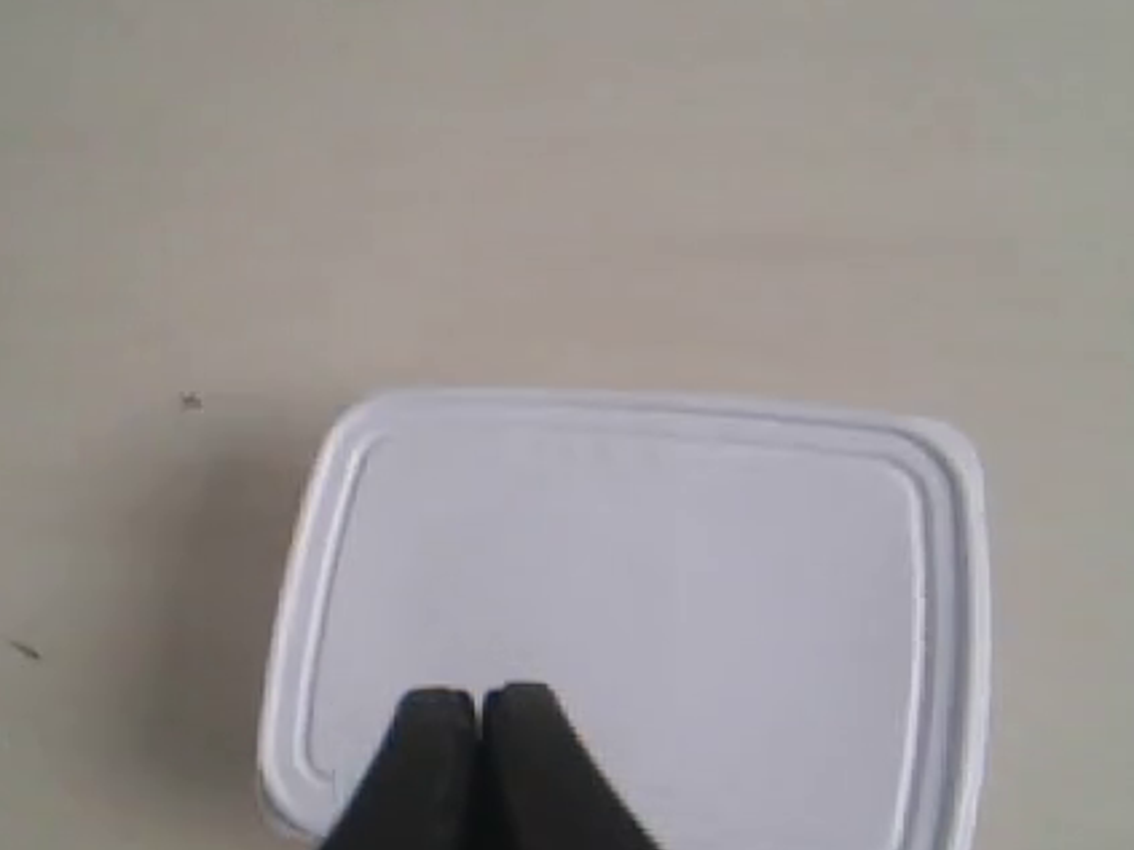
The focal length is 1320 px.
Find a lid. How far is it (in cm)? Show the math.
Pixel: (738, 583)
Opposite edges: (284, 594), (988, 688)
Apparent size = √((988 - 284)² + (688 - 594)²) = 710 px
Actual size ≈ 18.7 cm
Distance = focal length · actual size / apparent size = 1320 · 18.7 / 710 = 34.8 cm
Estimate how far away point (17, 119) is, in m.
0.58
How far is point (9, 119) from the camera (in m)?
0.58
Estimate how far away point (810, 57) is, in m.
0.48
